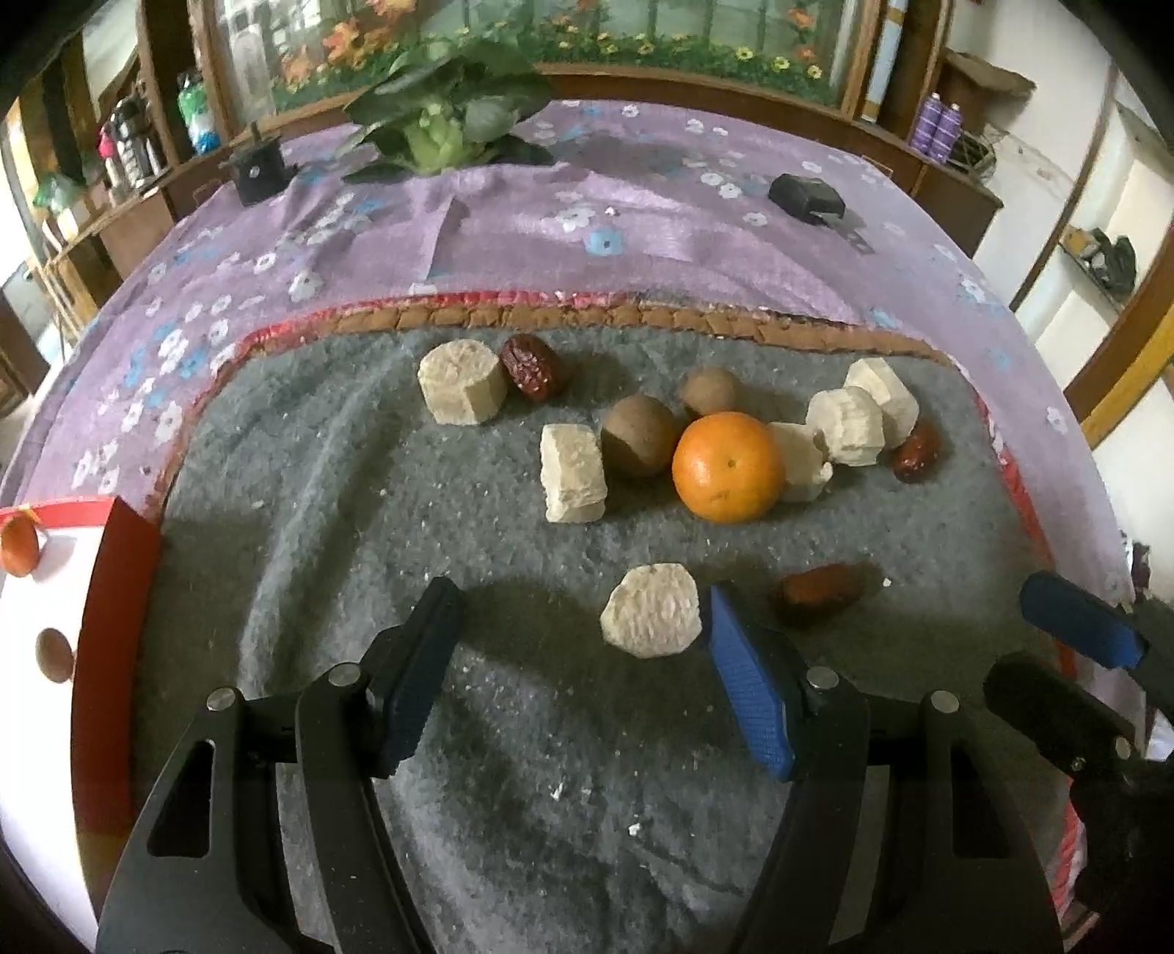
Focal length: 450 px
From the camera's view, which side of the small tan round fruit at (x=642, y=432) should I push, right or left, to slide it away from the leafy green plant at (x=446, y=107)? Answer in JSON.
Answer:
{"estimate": "left"}
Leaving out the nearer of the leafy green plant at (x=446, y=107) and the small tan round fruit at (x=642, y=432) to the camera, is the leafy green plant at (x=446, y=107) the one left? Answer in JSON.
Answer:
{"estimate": "yes"}
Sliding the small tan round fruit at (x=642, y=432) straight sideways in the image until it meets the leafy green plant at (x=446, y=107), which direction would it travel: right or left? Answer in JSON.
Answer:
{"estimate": "left"}
